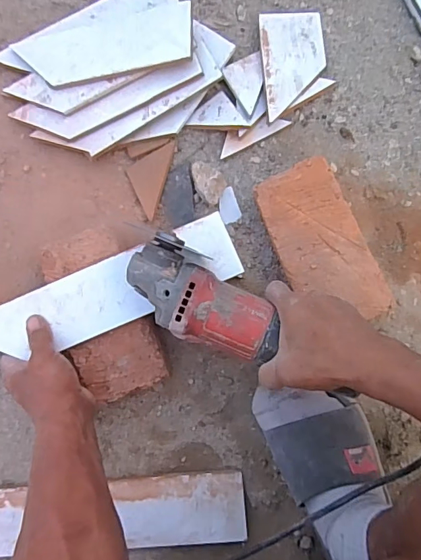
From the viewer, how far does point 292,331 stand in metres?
0.383

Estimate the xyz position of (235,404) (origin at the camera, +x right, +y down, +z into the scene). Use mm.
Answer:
(30, 145, 535)

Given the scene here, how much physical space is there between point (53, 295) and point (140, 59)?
0.277 metres

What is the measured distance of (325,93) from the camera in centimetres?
51.3

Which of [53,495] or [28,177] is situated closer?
[53,495]

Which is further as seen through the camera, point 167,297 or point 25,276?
point 25,276

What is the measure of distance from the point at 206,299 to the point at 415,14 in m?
0.403

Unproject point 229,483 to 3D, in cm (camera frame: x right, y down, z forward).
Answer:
(2.2, 23.0, 52.1)

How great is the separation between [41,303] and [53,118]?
221 millimetres

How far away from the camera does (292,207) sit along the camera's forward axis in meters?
0.482

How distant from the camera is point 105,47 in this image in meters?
0.499

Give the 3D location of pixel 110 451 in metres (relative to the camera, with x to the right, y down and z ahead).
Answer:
(-0.119, 0.203, 0.551)

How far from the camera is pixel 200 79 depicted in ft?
1.606

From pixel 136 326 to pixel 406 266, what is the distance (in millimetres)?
317

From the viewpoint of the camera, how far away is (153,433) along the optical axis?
1.794 feet

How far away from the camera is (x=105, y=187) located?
546 millimetres

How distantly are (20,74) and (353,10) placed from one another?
416 mm

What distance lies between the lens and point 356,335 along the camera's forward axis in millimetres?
361

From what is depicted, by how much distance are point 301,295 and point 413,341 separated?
0.653 ft

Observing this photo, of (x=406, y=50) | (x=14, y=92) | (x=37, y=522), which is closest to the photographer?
(x=37, y=522)

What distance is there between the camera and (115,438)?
0.552 metres

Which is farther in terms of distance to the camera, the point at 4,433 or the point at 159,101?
the point at 4,433

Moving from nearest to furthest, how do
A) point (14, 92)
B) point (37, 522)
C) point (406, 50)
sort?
point (37, 522) → point (406, 50) → point (14, 92)
